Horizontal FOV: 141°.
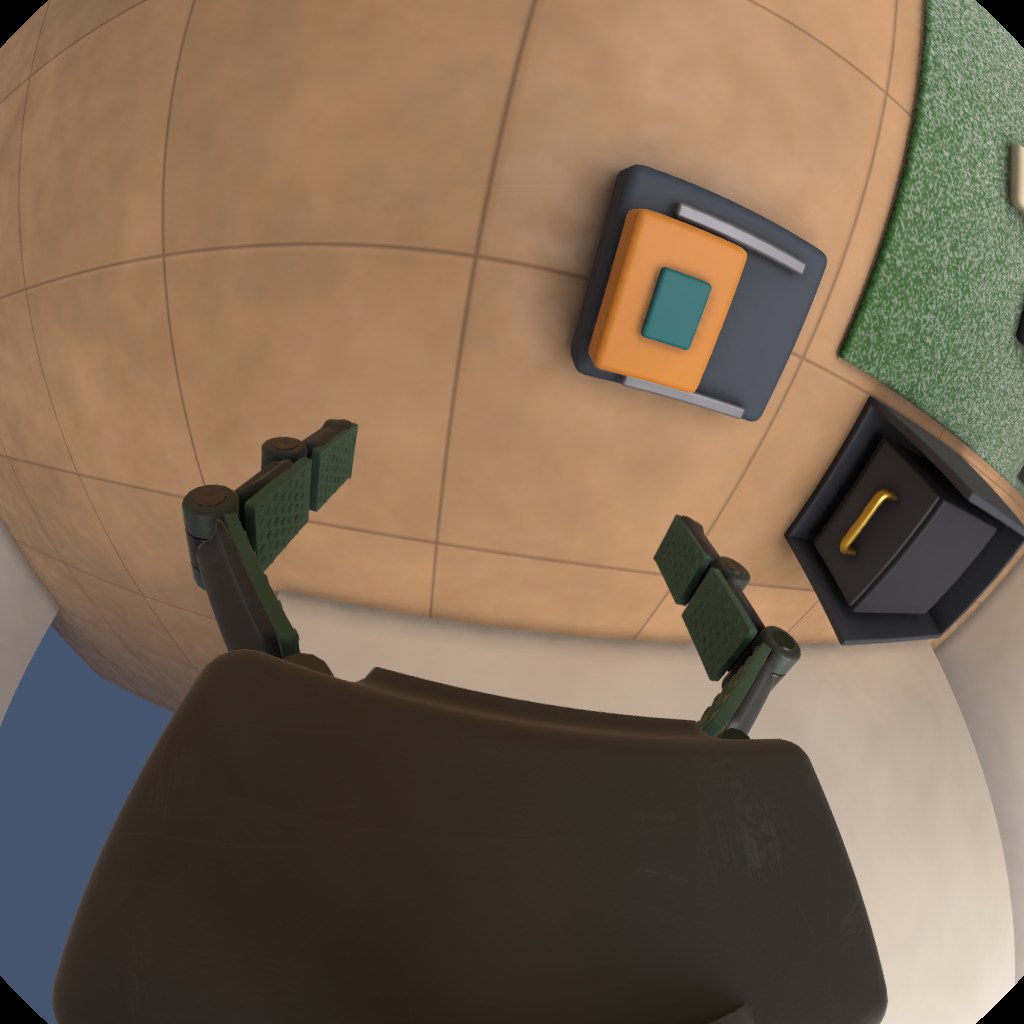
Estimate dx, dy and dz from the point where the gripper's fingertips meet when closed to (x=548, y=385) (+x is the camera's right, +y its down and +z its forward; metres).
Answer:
(0.031, -0.106, 0.190)

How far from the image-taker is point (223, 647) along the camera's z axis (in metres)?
0.72

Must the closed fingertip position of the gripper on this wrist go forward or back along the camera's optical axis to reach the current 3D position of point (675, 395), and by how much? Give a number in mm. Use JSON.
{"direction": "forward", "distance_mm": 126}

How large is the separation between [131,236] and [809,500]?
831 millimetres

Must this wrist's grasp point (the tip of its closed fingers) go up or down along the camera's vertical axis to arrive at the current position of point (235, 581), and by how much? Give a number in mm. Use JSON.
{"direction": "down", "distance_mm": 22}

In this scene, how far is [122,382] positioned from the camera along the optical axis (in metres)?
0.33

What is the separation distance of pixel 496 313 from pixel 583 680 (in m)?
0.49

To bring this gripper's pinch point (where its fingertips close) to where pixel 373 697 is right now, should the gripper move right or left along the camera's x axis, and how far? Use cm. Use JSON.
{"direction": "left", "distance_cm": 1.8}

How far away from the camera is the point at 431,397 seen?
369 millimetres

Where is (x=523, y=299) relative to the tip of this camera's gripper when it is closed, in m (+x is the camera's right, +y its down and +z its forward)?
(0.008, -0.166, 0.139)

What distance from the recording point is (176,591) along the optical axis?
598 mm

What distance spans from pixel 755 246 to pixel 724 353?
91 mm

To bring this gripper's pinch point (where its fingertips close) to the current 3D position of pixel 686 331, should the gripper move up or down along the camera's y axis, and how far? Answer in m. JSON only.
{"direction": "up", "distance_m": 0.106}

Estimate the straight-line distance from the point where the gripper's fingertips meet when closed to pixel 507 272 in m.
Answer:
0.22

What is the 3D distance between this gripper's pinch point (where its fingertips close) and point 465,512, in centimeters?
29.4

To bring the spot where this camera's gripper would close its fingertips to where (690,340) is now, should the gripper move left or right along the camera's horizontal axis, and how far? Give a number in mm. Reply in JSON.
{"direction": "right", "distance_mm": 112}

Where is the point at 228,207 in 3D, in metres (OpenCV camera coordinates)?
(-0.248, -0.267, 0.235)

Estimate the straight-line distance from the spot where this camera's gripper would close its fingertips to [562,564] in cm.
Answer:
35.4

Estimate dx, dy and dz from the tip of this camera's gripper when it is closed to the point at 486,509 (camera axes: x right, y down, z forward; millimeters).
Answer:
(-30, 5, 285)

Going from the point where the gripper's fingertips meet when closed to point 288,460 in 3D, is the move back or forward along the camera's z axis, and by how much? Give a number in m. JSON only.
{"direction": "back", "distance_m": 0.055}
